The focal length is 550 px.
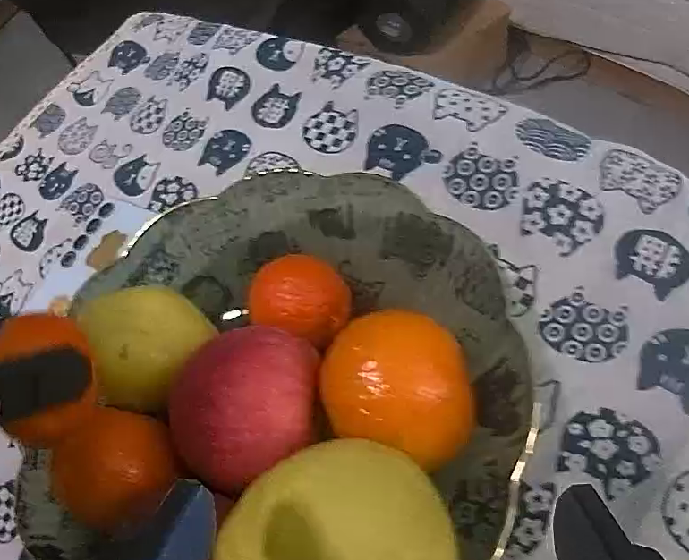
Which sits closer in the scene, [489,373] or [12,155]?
[489,373]

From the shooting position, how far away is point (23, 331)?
0.167 meters

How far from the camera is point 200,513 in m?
0.103

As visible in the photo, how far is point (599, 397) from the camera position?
0.667 ft

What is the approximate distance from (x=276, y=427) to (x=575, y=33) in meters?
0.829

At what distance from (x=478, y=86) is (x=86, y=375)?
810 mm

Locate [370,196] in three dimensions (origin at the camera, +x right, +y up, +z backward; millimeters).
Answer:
(13, 42, -275)

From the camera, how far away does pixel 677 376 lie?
0.626ft

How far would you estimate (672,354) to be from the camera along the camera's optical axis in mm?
197

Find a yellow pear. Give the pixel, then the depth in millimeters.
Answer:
(141, 336), 236 millimeters

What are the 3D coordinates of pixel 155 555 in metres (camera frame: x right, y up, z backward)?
(-0.033, -0.046, -0.082)

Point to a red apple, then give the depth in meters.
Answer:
(244, 403), 0.190 meters

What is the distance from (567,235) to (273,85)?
0.229 meters

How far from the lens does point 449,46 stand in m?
0.753

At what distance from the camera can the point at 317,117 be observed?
0.344m

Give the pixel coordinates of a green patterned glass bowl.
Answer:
(316, 220)

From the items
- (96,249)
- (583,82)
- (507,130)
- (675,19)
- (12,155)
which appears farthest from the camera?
(583,82)

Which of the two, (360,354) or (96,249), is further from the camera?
(96,249)

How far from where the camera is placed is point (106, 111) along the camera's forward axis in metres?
0.436

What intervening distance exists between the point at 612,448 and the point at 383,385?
0.094 meters
